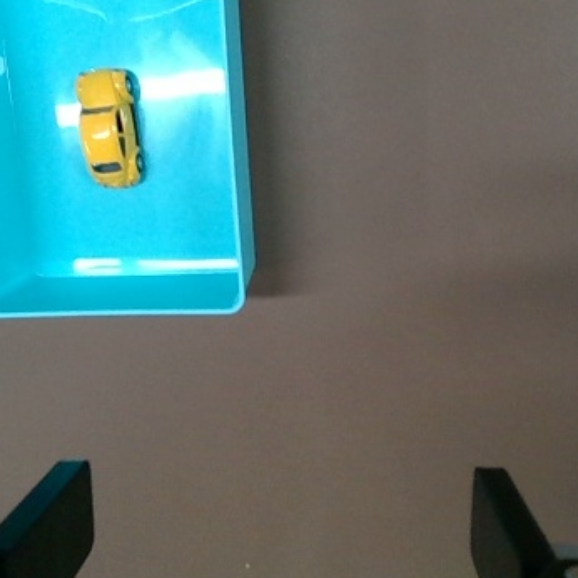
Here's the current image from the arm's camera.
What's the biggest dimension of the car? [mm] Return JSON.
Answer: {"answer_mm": 101}
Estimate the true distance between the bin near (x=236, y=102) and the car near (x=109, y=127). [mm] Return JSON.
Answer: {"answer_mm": 120}
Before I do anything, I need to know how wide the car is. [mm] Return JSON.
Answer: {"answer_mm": 48}
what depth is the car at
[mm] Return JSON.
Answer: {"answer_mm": 559}
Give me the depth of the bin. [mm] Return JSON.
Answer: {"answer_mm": 526}
